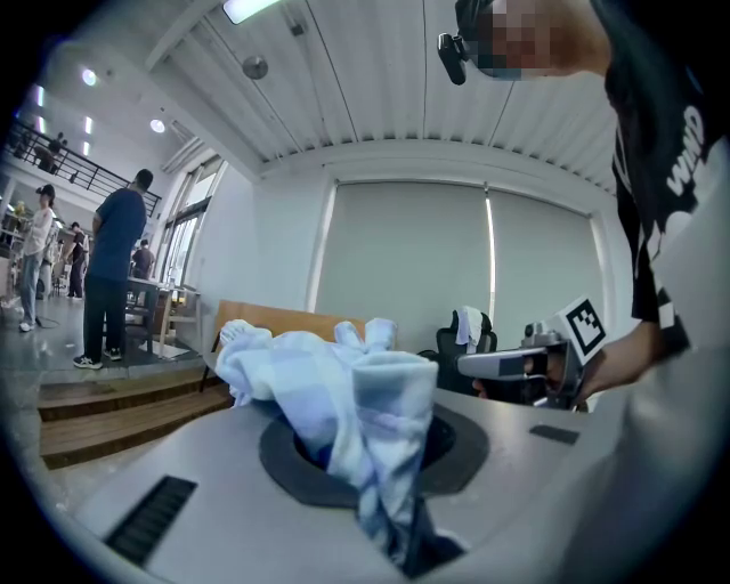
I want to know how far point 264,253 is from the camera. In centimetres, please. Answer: 172.5cm
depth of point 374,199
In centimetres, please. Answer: 177.3cm
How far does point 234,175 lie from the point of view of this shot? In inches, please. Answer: 83.5in
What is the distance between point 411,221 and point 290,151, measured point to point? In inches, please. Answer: 70.3in
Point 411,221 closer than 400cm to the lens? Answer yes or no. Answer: Yes
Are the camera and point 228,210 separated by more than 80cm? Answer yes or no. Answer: Yes
